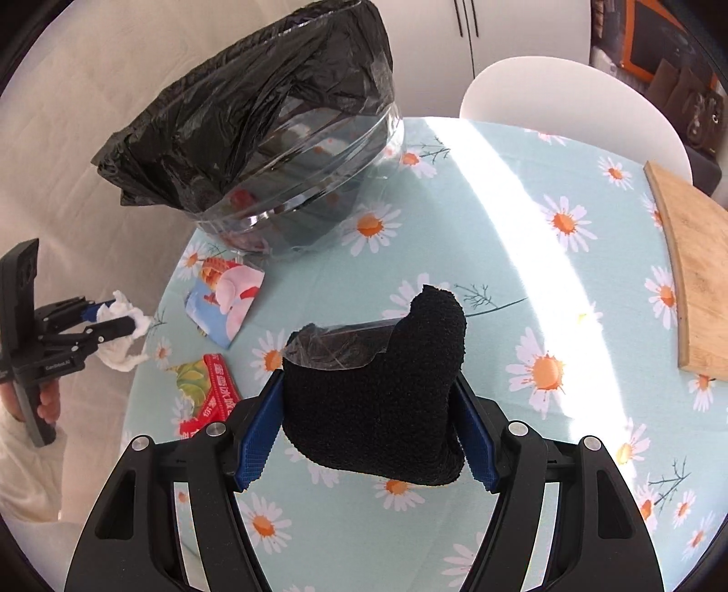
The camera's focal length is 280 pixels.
sensor-to-pixel (274, 283) distance: 26.1 cm.
true distance pixel (407, 389) to pixel (499, 371): 12.3 cm.
camera distance pixel (499, 371) minus pixel (219, 446): 11.0 cm.
pixel (206, 409) depth estimate: 21.2 cm.
sensor-to-pixel (352, 467) distance: 9.7 cm.
more distant of pixel (478, 77) / pixel (407, 389): Pixel (478, 77).
pixel (219, 446) ↔ pixel (478, 77) distance: 46.2 cm.
